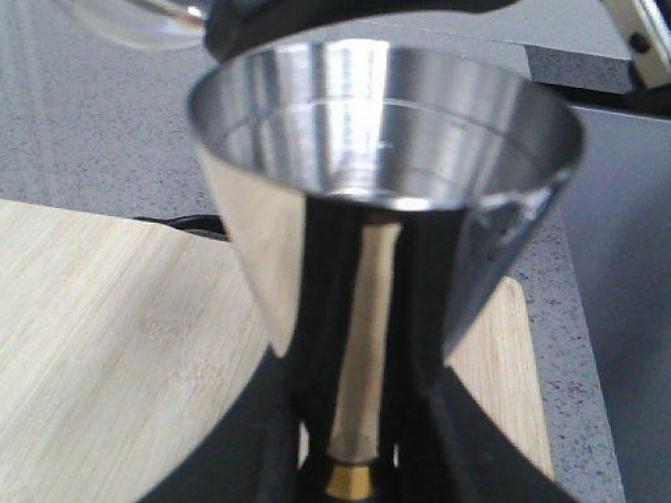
> Is pixel (287,373) further away from the camera than pixel (492,222)?
yes
> How much distance separates the camera from pixel (427,376)? Give it in cm.
around 8.5 centimeters
> I'd like the distance from the camera to pixel (300,275). Give it in cm.
around 7.3 centimeters
> Would you say pixel (582,83) lies more than 100 centimeters from where the camera is?
no
> What's the range from the camera to pixel (414,489)? Give it in cm.
around 7.3 centimeters
> How far does pixel (376,278) lie from the point of view of this shot? Give it in cm.
around 6.9 centimeters
